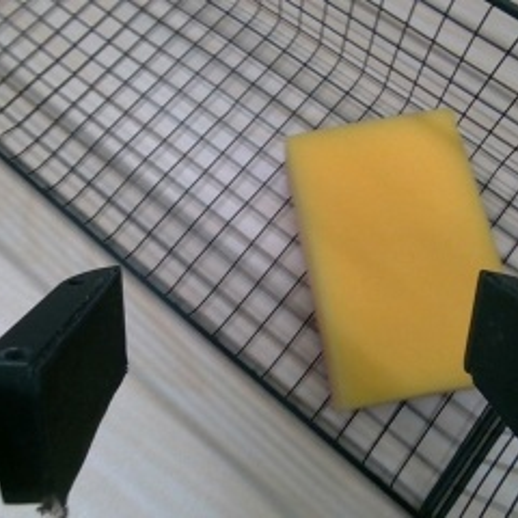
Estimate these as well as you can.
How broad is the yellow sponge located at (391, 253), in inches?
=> I'd estimate 2.8 in.
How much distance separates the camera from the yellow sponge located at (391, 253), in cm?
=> 17.9 cm, roughly.
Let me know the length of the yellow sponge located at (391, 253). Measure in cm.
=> Best guess, 10.9 cm.
